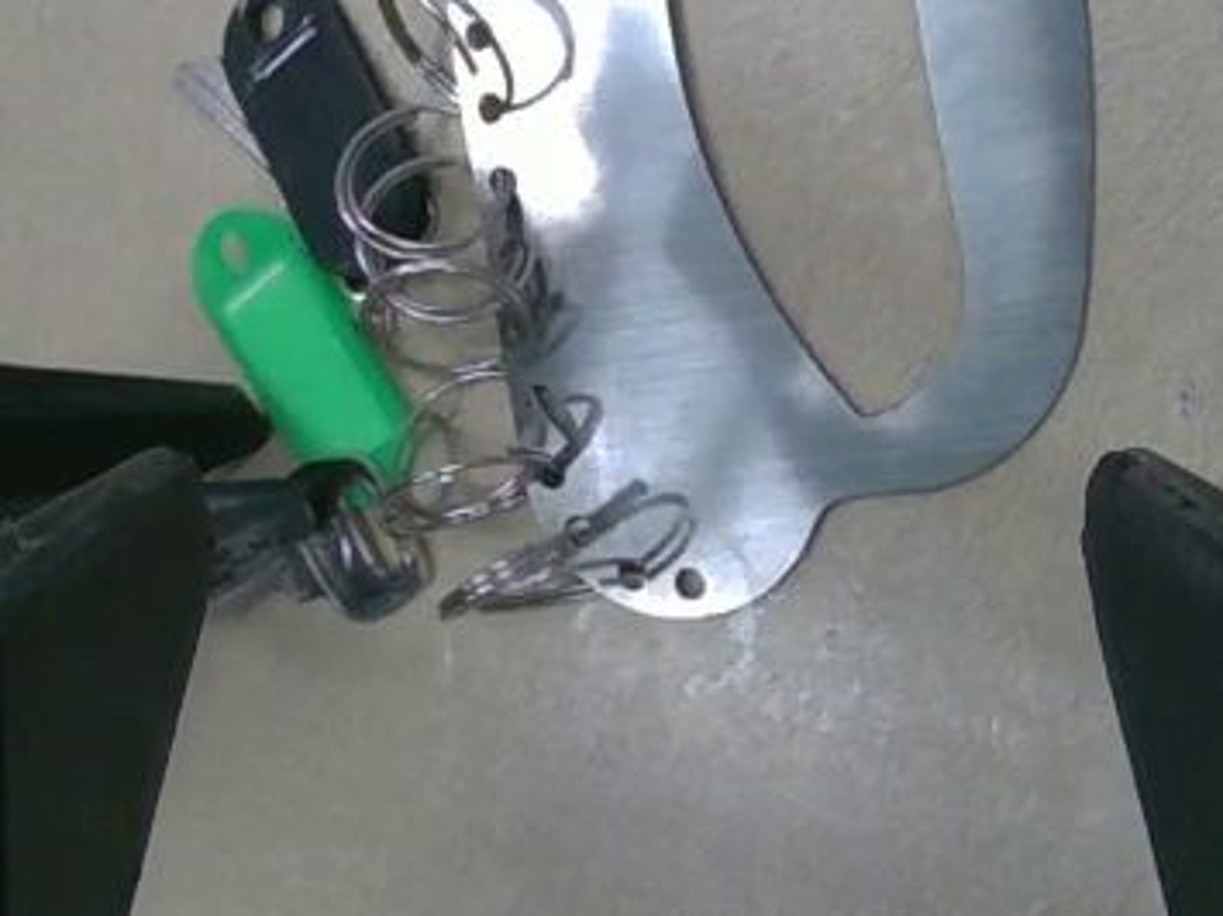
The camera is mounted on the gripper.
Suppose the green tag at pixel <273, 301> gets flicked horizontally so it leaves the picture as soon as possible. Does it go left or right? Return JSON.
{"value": "left"}
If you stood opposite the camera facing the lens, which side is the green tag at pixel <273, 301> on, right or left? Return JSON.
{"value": "right"}
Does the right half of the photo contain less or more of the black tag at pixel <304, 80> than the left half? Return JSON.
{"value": "less"}
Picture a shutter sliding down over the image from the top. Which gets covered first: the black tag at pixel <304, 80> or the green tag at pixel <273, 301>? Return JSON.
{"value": "the black tag"}
